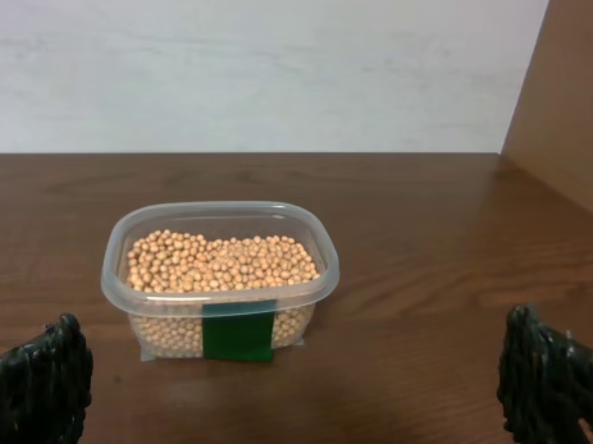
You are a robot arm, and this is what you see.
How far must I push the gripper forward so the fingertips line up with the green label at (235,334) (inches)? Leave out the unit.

5.6

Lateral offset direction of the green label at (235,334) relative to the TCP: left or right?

left

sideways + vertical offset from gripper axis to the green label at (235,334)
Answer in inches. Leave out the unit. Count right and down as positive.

(-1.4, 4.6)

